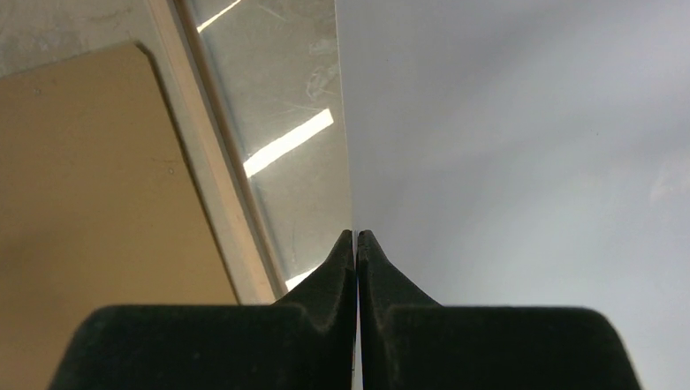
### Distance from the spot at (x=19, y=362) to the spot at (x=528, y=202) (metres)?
0.490 metres

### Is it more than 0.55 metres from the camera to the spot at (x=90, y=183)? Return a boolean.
false

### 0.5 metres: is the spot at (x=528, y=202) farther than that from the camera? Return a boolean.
false

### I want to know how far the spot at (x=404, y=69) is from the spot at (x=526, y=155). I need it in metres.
0.094 metres

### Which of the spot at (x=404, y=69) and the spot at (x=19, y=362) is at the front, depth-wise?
the spot at (x=404, y=69)

